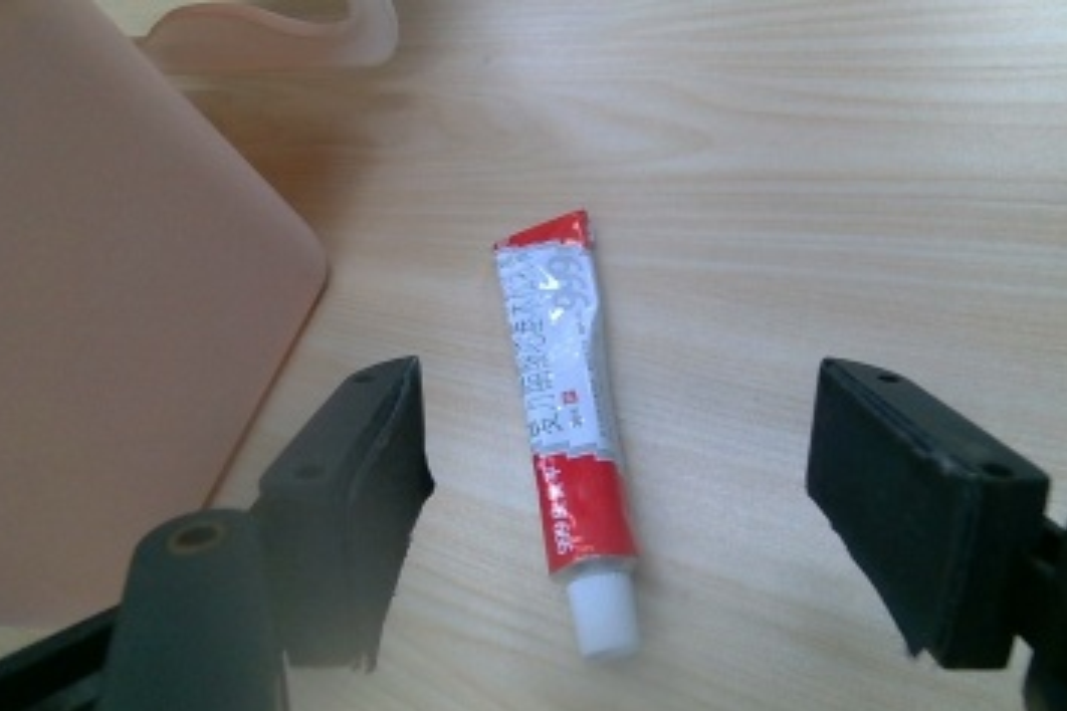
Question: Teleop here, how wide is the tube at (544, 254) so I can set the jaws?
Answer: Approximately 22 mm

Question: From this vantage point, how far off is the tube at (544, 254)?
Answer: Approximately 202 mm

